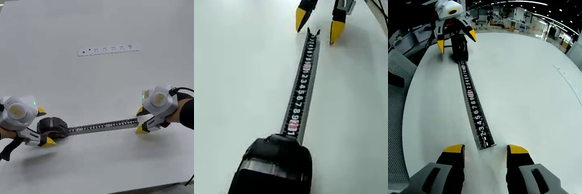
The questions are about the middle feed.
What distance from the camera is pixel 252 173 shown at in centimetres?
7.6

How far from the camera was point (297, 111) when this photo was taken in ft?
0.671

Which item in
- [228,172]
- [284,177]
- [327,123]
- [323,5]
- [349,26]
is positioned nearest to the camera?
[284,177]

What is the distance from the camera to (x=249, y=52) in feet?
0.954

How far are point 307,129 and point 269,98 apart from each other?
66 mm

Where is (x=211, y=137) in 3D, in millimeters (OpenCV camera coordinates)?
(-93, 46, 183)

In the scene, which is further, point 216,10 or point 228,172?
point 216,10

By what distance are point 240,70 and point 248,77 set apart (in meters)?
0.020

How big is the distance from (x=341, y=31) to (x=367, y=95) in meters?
0.133

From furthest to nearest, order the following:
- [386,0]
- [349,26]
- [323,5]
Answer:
[386,0]
[323,5]
[349,26]

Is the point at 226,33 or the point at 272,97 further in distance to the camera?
the point at 226,33

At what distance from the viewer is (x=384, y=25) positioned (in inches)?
87.62

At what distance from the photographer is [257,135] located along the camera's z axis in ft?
0.629

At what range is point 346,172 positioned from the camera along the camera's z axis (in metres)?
0.173

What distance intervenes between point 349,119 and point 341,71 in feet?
0.307

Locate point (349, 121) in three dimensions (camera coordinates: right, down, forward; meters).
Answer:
(0.077, 0.031, 0.216)

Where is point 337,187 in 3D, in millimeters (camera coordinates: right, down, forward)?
(52, 94, 161)

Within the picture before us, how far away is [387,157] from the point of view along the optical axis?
0.616 feet

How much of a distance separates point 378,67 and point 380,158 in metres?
0.183

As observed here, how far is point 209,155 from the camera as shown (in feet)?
0.554

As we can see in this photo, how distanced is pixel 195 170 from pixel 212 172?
0.021 metres

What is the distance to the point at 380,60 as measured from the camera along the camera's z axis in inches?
12.53

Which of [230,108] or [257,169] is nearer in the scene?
[257,169]
